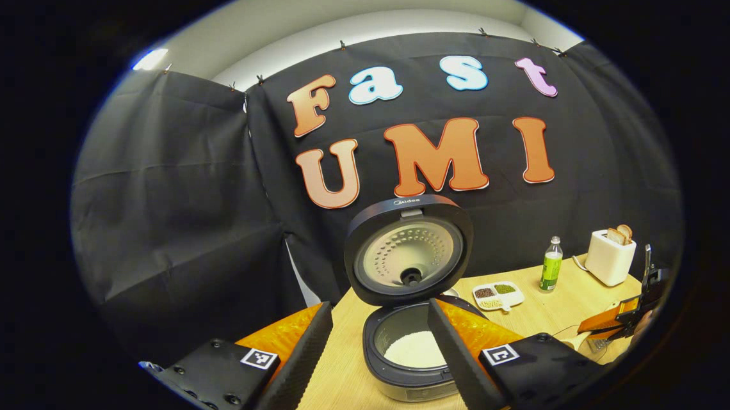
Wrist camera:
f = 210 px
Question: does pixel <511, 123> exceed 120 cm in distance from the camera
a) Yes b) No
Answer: b

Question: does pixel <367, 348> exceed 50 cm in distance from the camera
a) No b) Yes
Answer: a

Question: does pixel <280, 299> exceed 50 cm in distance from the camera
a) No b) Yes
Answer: b

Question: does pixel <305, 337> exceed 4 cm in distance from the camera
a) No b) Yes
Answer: b

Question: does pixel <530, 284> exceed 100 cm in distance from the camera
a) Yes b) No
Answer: b

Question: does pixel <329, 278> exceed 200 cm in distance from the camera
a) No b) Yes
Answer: a

